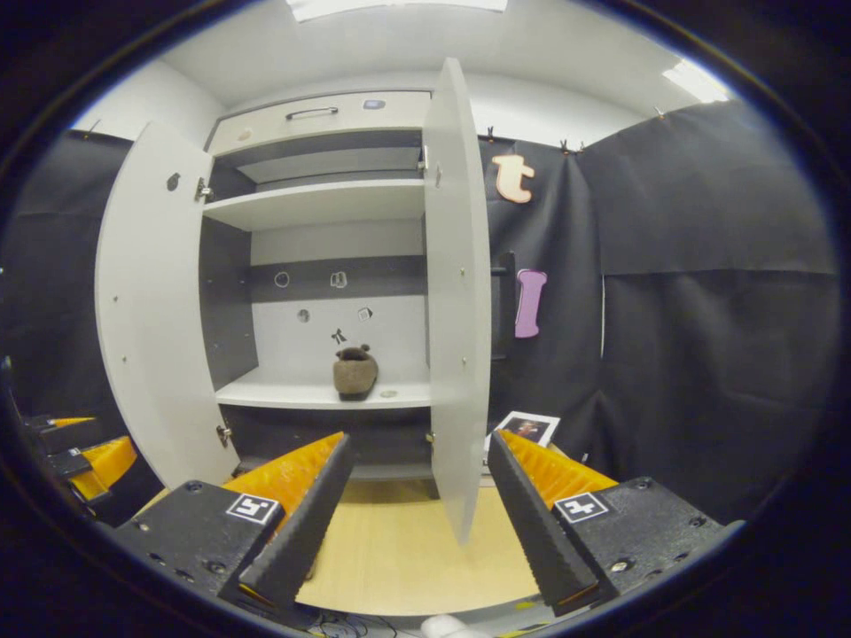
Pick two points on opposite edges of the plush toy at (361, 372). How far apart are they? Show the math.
True size ≈ 8.4 cm
Edge pixels: (333, 372), (377, 372)
Size in pixels = 377 − 333 = 44 px
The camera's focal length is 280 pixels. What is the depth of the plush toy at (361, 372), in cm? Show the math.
Distance = focal length × true size ÷ size in pixels = 280 × 8.4 ÷ 44 = 53.5 cm
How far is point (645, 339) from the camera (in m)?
0.768
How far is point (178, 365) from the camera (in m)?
0.356
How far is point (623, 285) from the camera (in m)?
0.853
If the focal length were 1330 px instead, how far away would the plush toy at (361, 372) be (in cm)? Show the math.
Distance = focal length × true size ÷ size in pixels = 1330 × 8.4 ÷ 44 = 253.9 cm
